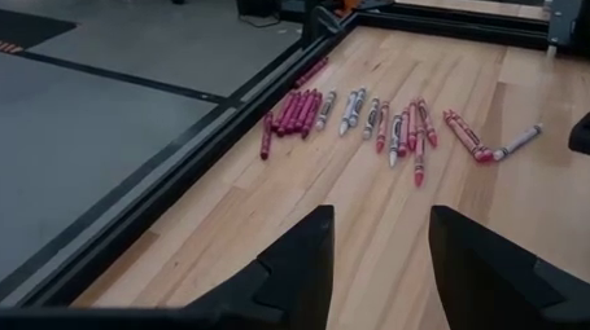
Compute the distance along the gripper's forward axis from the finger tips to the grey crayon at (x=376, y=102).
16.1 in
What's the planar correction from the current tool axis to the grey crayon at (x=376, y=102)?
right by 0.8 in, then down by 2.4 in
